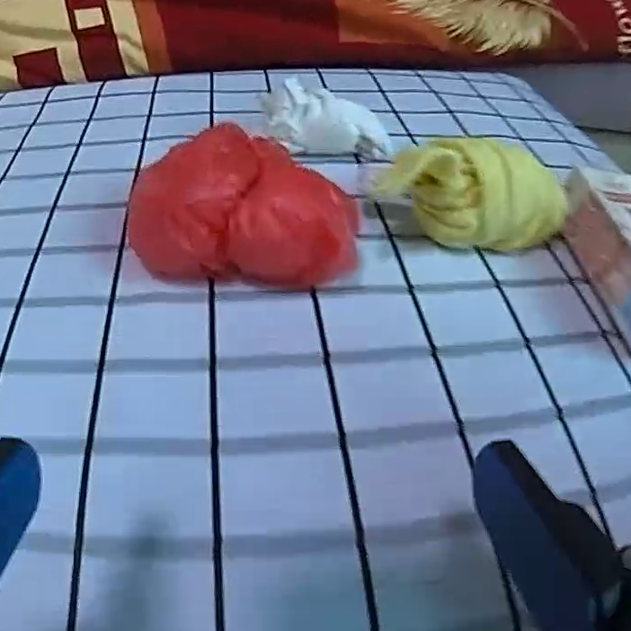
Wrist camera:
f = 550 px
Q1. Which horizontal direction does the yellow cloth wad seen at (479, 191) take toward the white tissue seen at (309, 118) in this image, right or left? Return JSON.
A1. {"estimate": "left"}

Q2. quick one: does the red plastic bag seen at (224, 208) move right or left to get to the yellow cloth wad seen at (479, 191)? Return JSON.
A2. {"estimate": "right"}

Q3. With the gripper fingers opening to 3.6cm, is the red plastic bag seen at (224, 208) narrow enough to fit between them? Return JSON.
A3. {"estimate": false}

